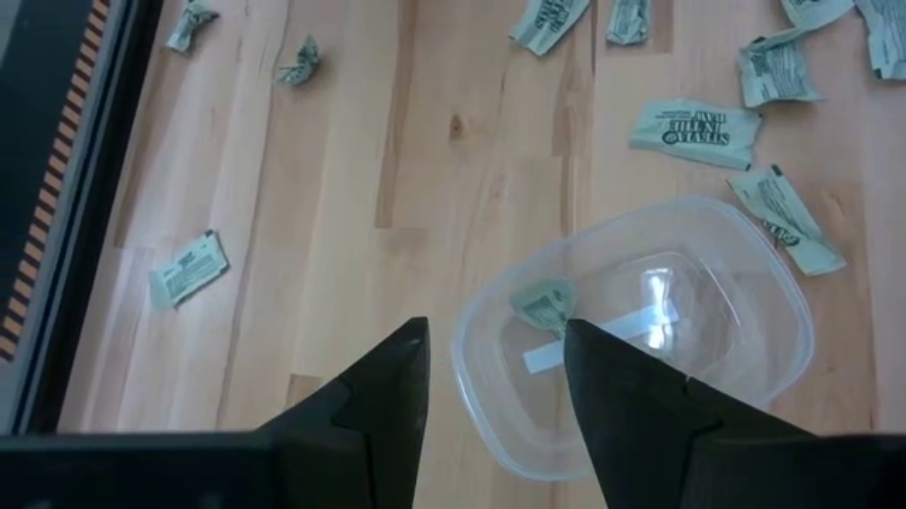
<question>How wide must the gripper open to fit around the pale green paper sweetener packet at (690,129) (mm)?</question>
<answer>32 millimeters.</answer>
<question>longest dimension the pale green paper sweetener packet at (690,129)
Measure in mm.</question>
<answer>60 millimeters.</answer>
